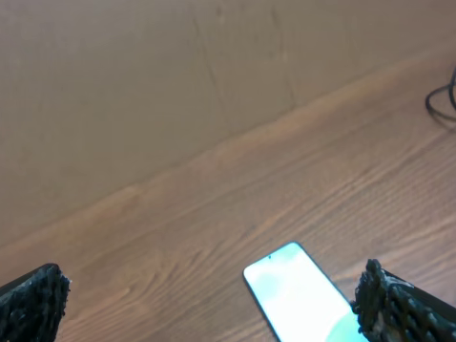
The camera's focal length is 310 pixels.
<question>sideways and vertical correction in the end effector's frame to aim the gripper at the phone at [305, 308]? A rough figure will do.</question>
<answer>It's 9 cm right and 18 cm down.</answer>
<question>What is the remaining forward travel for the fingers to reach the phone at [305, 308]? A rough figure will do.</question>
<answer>Something like 14 cm.</answer>
